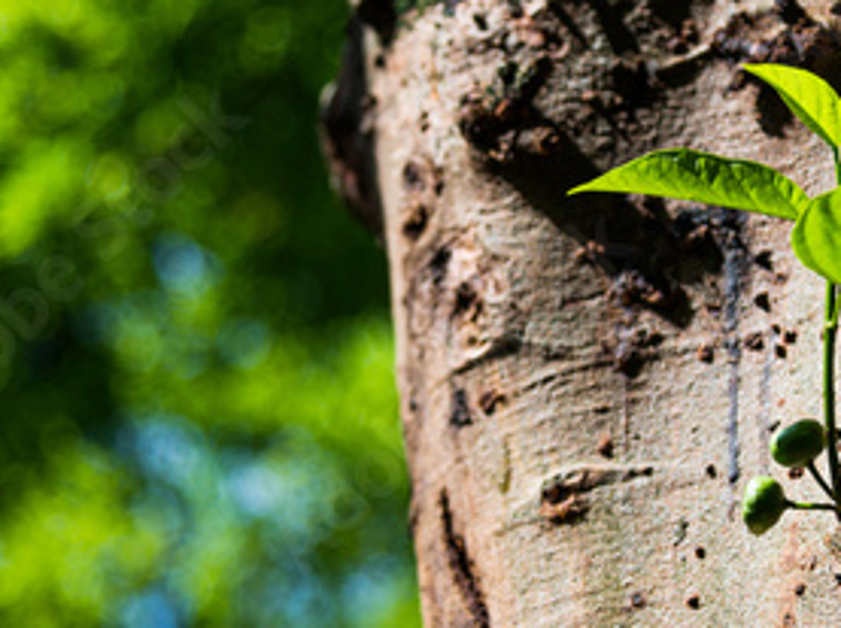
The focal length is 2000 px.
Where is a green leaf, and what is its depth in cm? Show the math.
Pixel: (705, 180)
Endpoints: (572, 189), (803, 192)
Span in the image = sqrt((803 - 572)**2 + (192 - 189)**2) = 231 px
Actual span ~ 6.8 cm
Depth = focal length * actual span / span in the image = 2000 * 6.8 / 231 = 58.9 cm
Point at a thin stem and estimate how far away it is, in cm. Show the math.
Pixel: (830, 389)
Endpoints: (830, 283), (839, 505)
Span in the image = sqrt((839 - 830)**2 + (505 - 283)**2) = 222 px
Actual span ~ 6.5 cm
Depth = focal length * actual span / span in the image = 2000 * 6.5 / 222 = 58.6 cm
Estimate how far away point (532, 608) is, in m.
0.706
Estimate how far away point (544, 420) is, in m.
0.725
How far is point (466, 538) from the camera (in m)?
0.750
